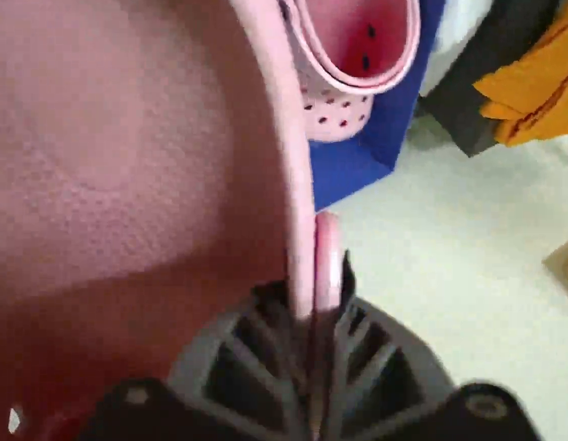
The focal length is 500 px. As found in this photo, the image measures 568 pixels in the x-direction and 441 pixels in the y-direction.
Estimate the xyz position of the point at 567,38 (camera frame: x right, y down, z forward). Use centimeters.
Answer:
(21.4, -13.4, 33.8)

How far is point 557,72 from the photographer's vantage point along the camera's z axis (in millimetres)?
375

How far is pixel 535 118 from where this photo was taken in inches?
17.23

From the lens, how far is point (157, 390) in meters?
0.081

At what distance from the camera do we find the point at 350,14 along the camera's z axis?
34.8 centimetres

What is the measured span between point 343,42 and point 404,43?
0.202 feet

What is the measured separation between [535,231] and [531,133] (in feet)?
0.373

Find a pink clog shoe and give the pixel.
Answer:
(60, 129)

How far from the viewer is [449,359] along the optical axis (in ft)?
1.393

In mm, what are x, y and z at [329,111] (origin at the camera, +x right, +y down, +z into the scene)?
(36, -87, 390)

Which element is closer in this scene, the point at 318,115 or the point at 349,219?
the point at 318,115

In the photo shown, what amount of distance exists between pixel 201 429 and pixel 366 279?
408mm

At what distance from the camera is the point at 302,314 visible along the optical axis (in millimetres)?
115

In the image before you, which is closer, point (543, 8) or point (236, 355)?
point (236, 355)

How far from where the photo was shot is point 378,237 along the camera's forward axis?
0.500 meters

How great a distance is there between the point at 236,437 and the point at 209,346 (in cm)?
2.5

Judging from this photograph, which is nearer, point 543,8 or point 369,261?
point 543,8

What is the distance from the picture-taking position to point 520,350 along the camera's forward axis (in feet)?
1.415
